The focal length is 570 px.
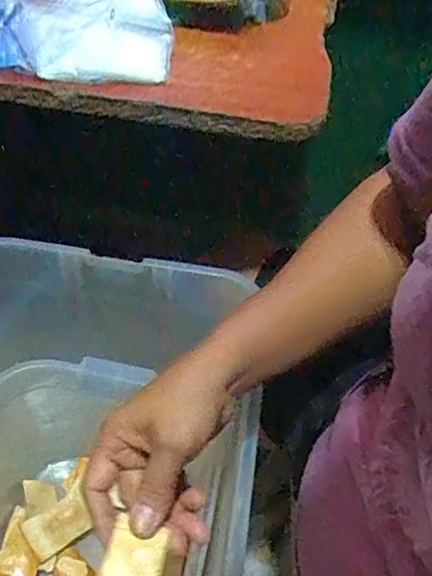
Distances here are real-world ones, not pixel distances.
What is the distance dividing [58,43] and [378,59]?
38.4 centimetres

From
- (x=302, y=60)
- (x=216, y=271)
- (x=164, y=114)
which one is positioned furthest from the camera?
(x=216, y=271)

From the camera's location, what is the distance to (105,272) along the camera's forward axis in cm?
61.5

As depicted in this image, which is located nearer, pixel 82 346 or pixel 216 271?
pixel 216 271

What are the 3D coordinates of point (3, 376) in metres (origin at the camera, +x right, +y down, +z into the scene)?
(-0.207, 0.086, 0.530)

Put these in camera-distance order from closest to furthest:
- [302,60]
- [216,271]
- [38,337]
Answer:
[302,60]
[216,271]
[38,337]

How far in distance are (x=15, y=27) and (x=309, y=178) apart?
37.3 centimetres

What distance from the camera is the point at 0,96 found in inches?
17.91

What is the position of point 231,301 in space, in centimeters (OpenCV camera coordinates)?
(1.6, 1.7, 62.5)

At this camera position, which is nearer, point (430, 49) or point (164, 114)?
point (164, 114)

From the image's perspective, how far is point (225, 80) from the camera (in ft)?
1.557

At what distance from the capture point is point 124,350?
0.697m

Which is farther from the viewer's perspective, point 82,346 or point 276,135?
point 82,346

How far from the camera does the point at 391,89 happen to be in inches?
27.41

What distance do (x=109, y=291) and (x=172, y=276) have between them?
8.1 cm

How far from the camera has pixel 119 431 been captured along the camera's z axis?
1.128 ft

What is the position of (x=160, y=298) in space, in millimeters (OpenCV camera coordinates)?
(-63, 13, 632)

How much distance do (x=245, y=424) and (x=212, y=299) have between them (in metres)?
0.187

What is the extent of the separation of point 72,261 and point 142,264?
0.077 metres

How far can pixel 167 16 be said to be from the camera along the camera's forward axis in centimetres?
48.9

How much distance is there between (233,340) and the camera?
14.60 inches

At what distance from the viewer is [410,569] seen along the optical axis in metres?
0.283

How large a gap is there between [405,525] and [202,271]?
35.7cm
